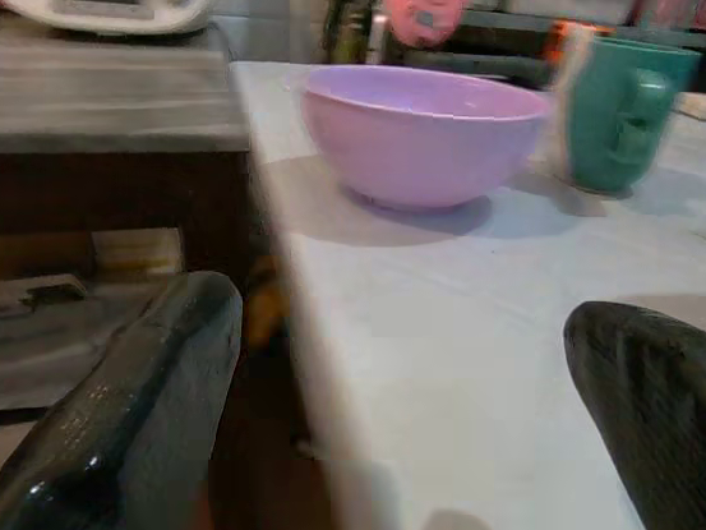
Of pixel (495, 478) and pixel (358, 3), which one is farther from the camera?
pixel (358, 3)

Estimate depth: pixel (93, 284). Give it in m. Roughly is fine.
0.93 m

Which of these two is further from the camera: pixel (631, 327), pixel (248, 150)?
pixel (248, 150)

How far back from the lens is pixel (485, 207)? Give it in m. Roughly is fine.
0.31 m

